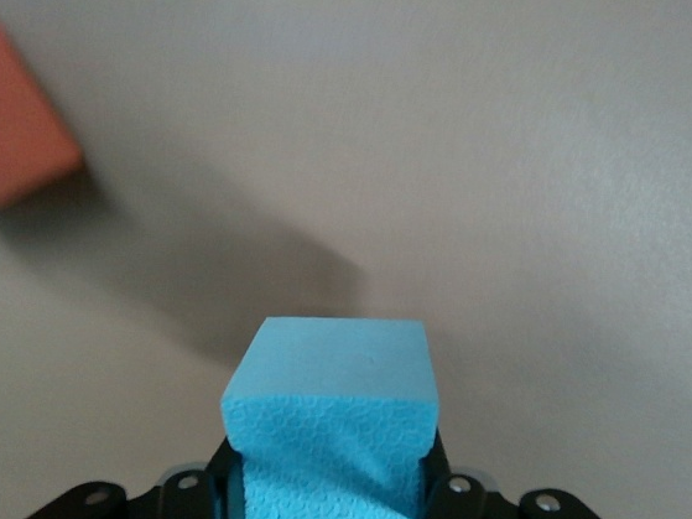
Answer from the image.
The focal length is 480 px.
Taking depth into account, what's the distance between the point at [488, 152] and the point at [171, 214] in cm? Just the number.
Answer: 14.2
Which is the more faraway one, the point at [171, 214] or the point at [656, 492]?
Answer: point at [656, 492]
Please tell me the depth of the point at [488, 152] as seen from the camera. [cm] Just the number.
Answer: 20.3
